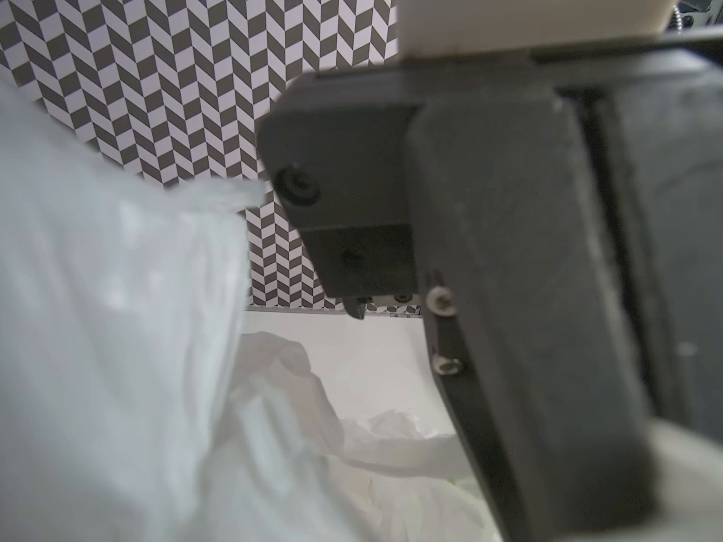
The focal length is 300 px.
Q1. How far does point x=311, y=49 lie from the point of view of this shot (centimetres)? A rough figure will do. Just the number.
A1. 45

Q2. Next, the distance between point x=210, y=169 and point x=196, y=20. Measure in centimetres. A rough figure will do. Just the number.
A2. 17

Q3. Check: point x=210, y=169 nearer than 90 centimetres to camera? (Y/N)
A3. Y

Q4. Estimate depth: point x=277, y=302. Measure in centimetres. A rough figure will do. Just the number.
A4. 63

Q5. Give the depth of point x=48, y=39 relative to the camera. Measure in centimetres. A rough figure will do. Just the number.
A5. 43

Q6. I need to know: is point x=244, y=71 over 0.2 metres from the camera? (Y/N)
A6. Y

